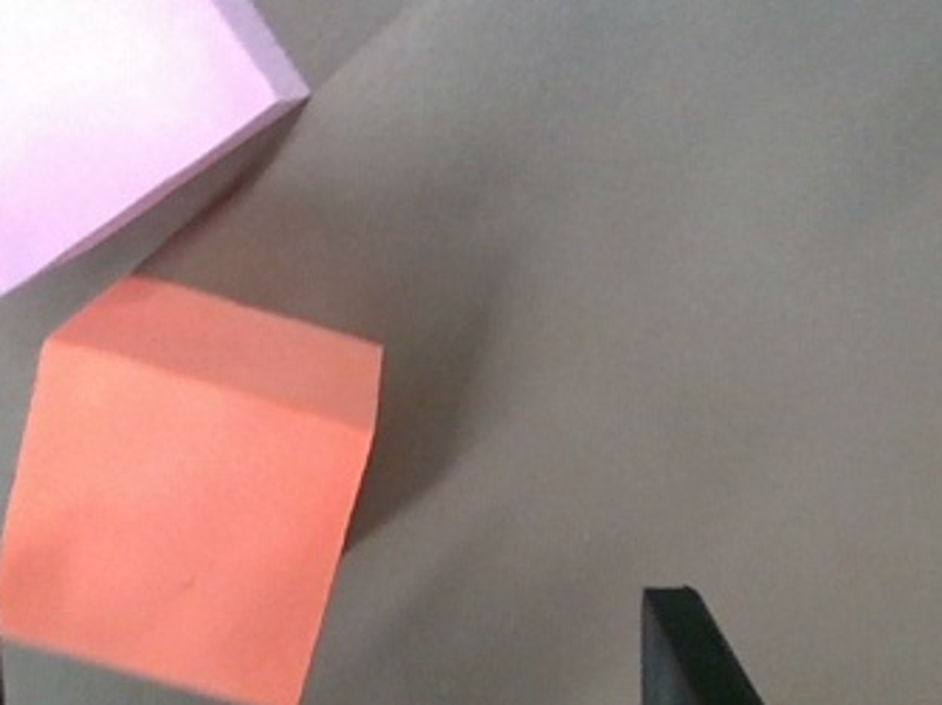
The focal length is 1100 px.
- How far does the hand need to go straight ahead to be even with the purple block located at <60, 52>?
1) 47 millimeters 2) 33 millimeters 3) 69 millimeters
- 2
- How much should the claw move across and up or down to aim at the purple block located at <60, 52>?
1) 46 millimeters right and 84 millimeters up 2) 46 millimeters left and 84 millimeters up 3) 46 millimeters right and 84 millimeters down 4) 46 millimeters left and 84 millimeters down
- 2
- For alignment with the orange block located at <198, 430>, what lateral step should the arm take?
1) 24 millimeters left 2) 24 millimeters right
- 1
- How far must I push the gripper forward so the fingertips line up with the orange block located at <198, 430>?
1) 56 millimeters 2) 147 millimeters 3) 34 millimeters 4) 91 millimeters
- 3
